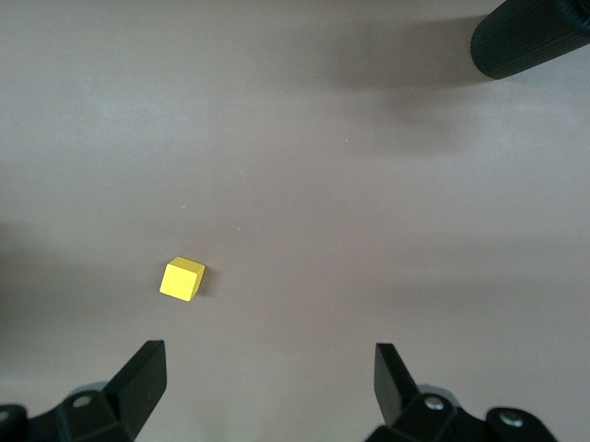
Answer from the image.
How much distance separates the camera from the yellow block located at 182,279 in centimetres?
55.4

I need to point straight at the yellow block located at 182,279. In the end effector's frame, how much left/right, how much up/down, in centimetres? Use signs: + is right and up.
(-16.5, -7.4)

